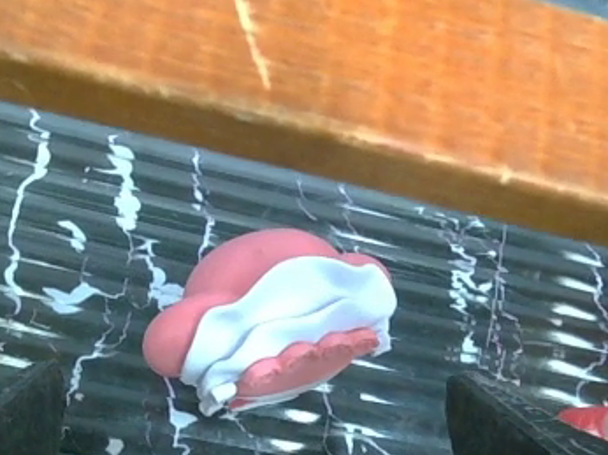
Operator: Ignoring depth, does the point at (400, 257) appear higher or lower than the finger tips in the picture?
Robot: In the picture, the point at (400, 257) appears higher than the finger tips.
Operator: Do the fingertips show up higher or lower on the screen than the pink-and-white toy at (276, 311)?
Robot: The fingertips are lower in the picture.
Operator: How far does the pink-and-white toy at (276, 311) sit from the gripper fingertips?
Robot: My estimate: 2.1 cm.
